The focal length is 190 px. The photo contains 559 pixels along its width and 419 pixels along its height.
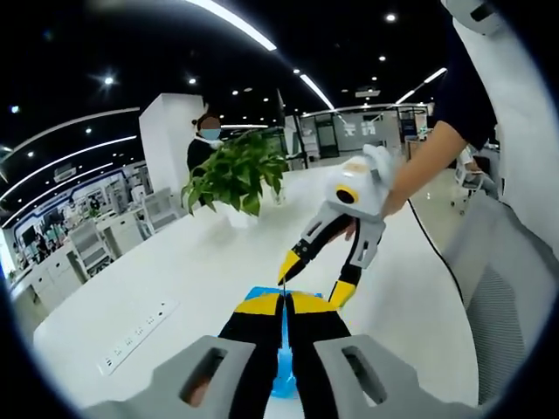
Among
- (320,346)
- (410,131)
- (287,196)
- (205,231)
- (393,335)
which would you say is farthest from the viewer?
(410,131)

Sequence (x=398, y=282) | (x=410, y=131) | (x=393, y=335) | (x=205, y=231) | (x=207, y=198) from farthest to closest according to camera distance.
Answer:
1. (x=410, y=131)
2. (x=205, y=231)
3. (x=207, y=198)
4. (x=398, y=282)
5. (x=393, y=335)

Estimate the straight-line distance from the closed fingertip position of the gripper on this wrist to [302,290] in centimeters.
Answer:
24.4

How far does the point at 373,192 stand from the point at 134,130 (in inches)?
204.98

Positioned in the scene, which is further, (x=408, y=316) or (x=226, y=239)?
(x=226, y=239)

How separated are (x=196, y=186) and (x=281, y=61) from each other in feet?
11.591

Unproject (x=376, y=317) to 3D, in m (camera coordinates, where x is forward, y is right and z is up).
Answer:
(0.230, 0.147, -0.171)

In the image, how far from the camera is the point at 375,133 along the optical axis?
4.979 meters

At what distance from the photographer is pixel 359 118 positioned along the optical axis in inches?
196.19

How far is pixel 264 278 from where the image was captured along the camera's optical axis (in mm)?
393

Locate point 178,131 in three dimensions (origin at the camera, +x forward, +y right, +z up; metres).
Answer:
(2.696, -1.868, 1.402)

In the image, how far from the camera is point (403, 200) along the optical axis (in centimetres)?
23.3

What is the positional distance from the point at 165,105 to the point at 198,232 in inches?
119.25

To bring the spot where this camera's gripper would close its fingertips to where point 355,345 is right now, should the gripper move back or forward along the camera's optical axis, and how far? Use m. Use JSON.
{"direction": "back", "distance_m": 0.066}

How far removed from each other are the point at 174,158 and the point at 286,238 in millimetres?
2996

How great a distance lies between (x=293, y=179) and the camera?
1402mm

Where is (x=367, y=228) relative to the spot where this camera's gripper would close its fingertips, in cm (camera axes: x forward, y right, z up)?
(9.2, 9.9, 3.6)

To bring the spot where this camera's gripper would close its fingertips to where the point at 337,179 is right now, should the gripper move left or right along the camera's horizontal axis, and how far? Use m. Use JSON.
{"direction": "right", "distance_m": 0.055}

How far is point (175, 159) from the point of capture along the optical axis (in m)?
2.691

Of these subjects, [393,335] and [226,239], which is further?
[226,239]

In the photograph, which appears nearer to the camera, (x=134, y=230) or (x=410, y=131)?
(x=134, y=230)

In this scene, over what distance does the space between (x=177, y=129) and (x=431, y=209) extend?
434.9cm

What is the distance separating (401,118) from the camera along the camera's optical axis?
456.0 cm

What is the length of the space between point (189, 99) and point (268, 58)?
1697 millimetres

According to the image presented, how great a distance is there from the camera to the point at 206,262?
0.494 meters

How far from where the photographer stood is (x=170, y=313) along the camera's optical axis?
0.986ft

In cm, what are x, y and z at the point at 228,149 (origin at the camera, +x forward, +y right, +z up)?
(62.3, -19.9, 21.8)
